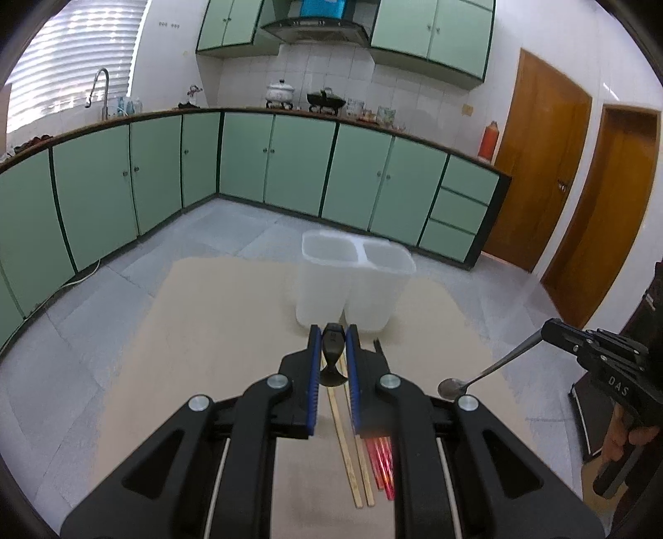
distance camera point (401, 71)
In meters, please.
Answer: 1.54m
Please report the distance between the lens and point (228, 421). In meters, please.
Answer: 0.06m
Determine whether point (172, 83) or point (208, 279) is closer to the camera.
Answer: point (208, 279)
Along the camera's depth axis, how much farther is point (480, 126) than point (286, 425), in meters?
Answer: 1.53m
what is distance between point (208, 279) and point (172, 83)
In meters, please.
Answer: 2.18m
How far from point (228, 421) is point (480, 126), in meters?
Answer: 2.34m
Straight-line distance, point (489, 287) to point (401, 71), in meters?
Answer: 1.85m
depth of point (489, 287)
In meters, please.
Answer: 1.61m
